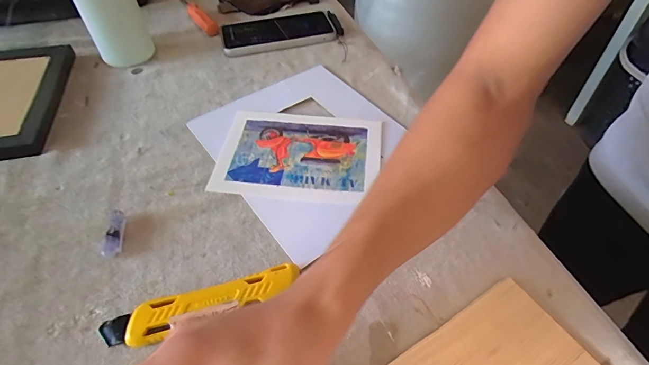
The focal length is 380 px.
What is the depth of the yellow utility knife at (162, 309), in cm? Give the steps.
Opposite edges: (105, 340), (295, 265)
True size across the line of sight ≈ 15.3 cm
Size in pixels = sqrt((295 - 105)^2 + (340 - 265)^2) = 204 px
Depth = focal length * true size / size in pixels = 380 * 15.3 / 204 = 28.5 cm
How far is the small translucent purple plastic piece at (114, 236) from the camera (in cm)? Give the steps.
Opposite edges: (119, 210), (109, 257)
True size across the line of sight ≈ 4.2 cm
Size in pixels = sqrt((119 - 109)^2 + (257 - 210)^2) = 48 px
Depth = focal length * true size / size in pixels = 380 * 4.2 / 48 = 33.2 cm
